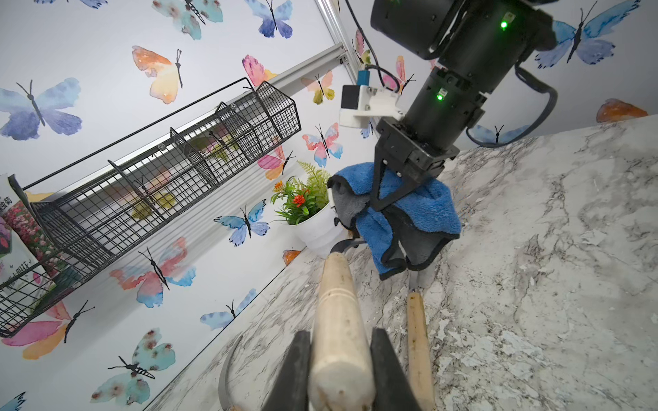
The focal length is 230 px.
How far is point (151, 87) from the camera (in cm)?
49.1
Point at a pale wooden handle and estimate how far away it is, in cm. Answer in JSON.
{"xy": [421, 383], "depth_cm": 23.4}
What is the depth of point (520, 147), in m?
0.502
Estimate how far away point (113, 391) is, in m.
0.475
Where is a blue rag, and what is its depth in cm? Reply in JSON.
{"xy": [419, 223], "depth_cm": 24.3}
